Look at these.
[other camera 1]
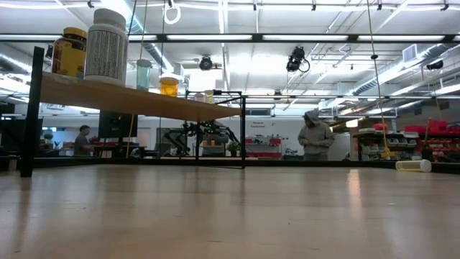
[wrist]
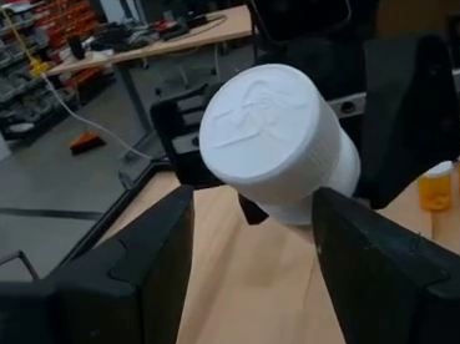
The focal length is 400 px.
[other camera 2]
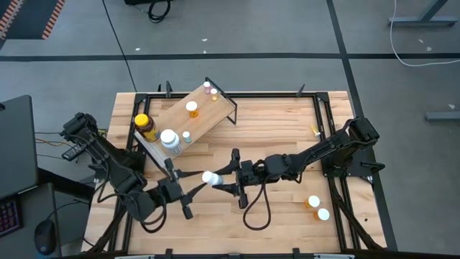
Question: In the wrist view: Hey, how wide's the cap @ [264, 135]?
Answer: 3.6 centimetres.

